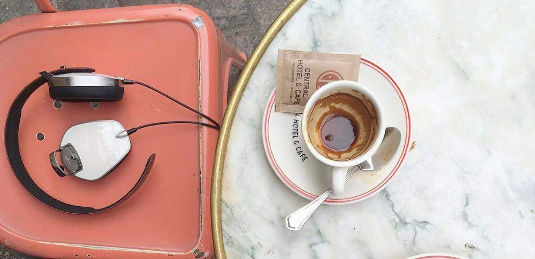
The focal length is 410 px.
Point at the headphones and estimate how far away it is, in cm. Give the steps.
Pixel: (86, 146)
Edges: (9, 159), (179, 101)
Apparent size = sqrt((179 - 9)^2 + (159 - 101)^2) = 180 px
Real size: about 17.8 cm
Depth = focal length * real size / apparent size = 410 * 17.8 / 180 = 40.5 cm
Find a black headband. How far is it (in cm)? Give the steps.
Pixel: (19, 160)
Edges: (11, 105), (99, 212)
Apparent size = sqrt((99 - 11)^2 + (212 - 105)^2) = 139 px
Real size: about 14.0 cm
Depth = focal length * real size / apparent size = 410 * 14.0 / 139 = 41.3 cm
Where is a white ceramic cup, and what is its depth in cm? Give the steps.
Pixel: (353, 161)
Edges: (340, 194), (343, 80)
Apparent size = sqrt((343 - 340)^2 + (194 - 80)^2) = 114 px
Real size: about 8.6 cm
Depth = focal length * real size / apparent size = 410 * 8.6 / 114 = 30.9 cm
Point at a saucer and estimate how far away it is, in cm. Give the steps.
Pixel: (319, 172)
Edges: (274, 170), (407, 112)
Apparent size = sqrt((407 - 274)^2 + (170 - 112)^2) = 145 px
Real size: about 12.6 cm
Depth = focal length * real size / apparent size = 410 * 12.6 / 145 = 35.6 cm
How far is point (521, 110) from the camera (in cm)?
36.9
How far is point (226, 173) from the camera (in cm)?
37.6
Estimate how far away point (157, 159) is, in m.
0.422
